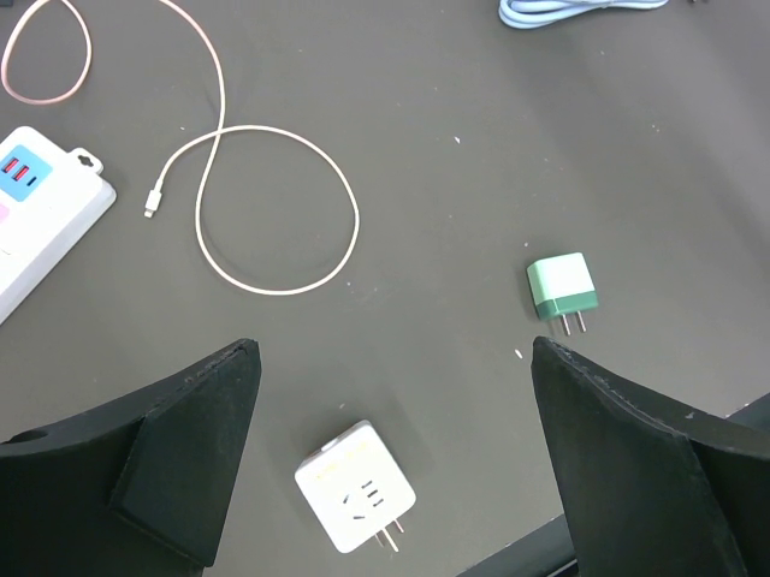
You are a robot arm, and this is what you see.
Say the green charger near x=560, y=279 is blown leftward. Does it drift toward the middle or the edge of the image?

the middle

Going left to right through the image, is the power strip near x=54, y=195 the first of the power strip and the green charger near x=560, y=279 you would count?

yes

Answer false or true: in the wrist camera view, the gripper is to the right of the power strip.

true

